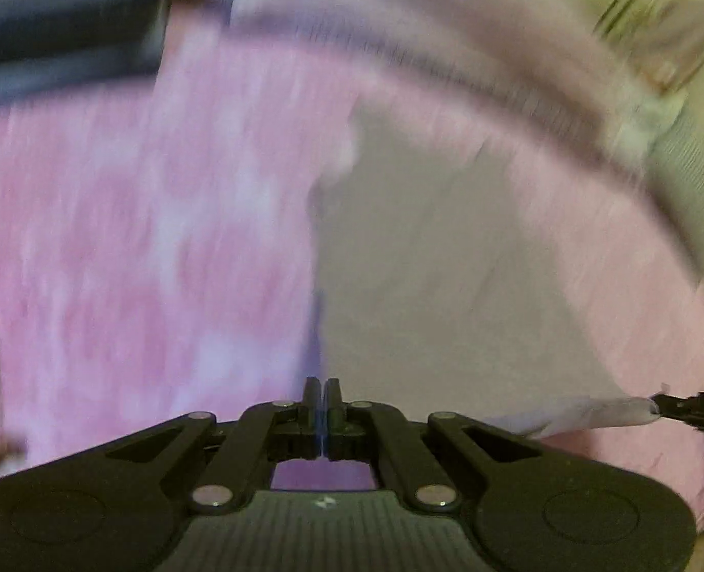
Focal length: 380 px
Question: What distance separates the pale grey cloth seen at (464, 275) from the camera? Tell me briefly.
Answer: Depth: 42.4 centimeters.

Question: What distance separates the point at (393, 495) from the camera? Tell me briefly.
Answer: Depth: 6.0 centimeters.

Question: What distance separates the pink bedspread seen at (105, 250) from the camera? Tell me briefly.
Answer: Depth: 28.7 centimeters.

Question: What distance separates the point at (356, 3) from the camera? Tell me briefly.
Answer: Depth: 47.5 centimeters.

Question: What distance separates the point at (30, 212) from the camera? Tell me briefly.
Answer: Depth: 26.9 centimeters.

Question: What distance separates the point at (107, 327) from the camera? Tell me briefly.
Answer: Depth: 25.8 centimeters.

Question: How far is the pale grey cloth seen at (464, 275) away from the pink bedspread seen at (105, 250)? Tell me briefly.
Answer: About 36.9 centimeters apart.

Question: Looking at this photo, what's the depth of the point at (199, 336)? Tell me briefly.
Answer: Approximately 28.6 centimeters.

